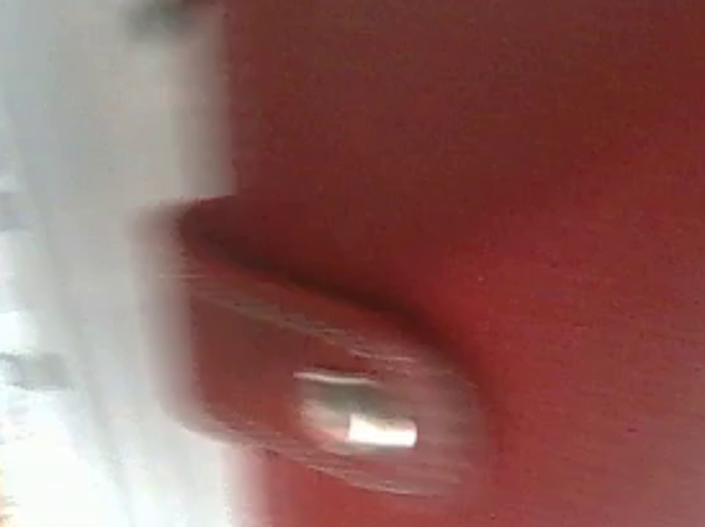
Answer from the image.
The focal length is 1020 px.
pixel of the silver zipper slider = Not found.
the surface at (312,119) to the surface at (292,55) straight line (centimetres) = 0.6
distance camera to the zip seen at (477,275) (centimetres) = Zip not found.
